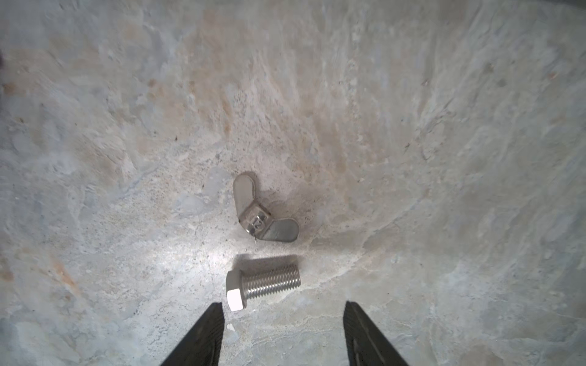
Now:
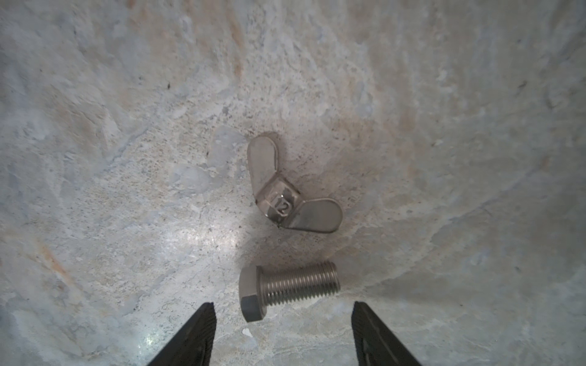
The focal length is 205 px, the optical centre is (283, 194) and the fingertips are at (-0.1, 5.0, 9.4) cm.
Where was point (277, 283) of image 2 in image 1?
[255, 282]
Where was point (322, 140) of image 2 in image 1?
[285, 177]
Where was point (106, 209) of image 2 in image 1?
[117, 228]
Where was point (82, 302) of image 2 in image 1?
[86, 310]
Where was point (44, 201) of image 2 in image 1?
[63, 223]
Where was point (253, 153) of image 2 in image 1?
[237, 186]
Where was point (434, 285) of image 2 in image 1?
[368, 279]
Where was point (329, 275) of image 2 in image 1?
[293, 275]
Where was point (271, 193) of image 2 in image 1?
[250, 214]
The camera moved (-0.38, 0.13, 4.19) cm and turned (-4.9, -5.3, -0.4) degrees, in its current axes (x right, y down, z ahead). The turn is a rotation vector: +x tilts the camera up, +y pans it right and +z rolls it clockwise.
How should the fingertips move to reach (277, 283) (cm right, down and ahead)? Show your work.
Same point in image 1: (255, 282)
Lens distortion: small, but non-square pixels can throw off triangulation
Depth by eye ≈ 10.6 cm
Right of the camera ≈ -0.3 cm
Down from the camera ≈ 4.3 cm
From the fingertips = (right, down, depth) − fingertips = (-0.3, 4.3, 10.6) − (-0.1, 5.0, 9.4) = (-0.2, -0.7, 1.2) cm
Between the fingers? maybe
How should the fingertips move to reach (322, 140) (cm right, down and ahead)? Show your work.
Same point in image 1: (285, 177)
Lens distortion: small
With the camera's turn undone = (285, 177) rotated by (4.9, 5.3, 0.4) degrees = (304, 159)
Parallax in y = 159 − 140 = 19 px
Pixels from centre = 159 − 194 = -35 px
Depth = (focal length × move down − pixels from centre × move ahead) / parallax = (205 × 0.13 − (-35) × 4.19) / 19 = (26.65 − (-146.65)) / 19 = 173.3 / 19 = 9.1 cm
Right of the camera = (x − centre x) × depth / focal length = (322 − 283) × 9.1 / 205 = 1.7 cm
Down from the camera = (y − centre y) × depth / focal length = (140 − 194) × 9.1 / 205 = -2.4 cm
From the fingertips = (right, down, depth) − fingertips = (1.7, -2.4, 9.1) − (-0.1, 5.0, 9.4) = (1.8, -7.4, -0.3) cm
Between the fingers? no
